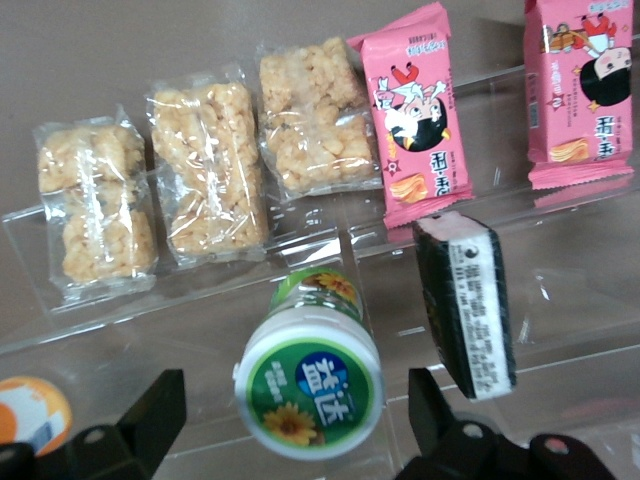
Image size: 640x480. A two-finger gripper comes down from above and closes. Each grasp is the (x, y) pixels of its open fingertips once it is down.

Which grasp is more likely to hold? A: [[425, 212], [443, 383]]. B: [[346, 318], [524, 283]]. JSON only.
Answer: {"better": "A", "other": "blocked"}

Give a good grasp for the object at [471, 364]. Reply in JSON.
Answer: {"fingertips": [[403, 307], [508, 285]]}

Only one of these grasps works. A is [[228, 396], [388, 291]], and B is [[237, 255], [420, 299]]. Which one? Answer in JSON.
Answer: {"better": "A", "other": "slips"}

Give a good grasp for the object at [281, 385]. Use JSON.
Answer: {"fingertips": [[219, 346], [402, 365]]}

